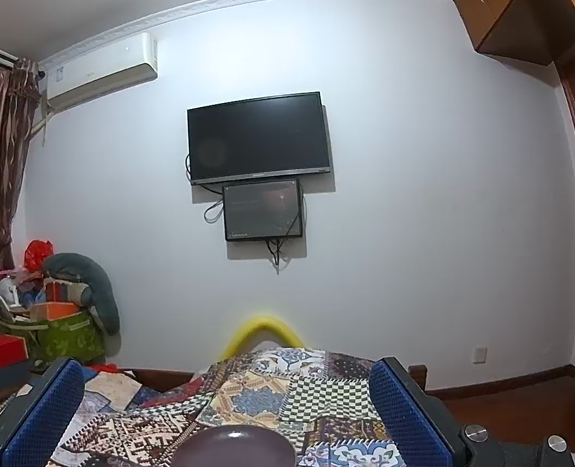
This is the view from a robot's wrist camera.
How far from the camera would you say point (x=399, y=163) is? Roughly is fine. Use a full sentence.
=> The estimated depth of point (x=399, y=163) from the camera is 169 cm.
Estimate how far from the lens point (x=25, y=194) is. Roughly is fine. Use a full sentence.
=> From the lens, point (x=25, y=194) is about 187 cm away.
Estimate depth: point (x=407, y=150). Roughly is fine. Use a full sentence.
=> The scene depth at point (x=407, y=150) is 168 cm.
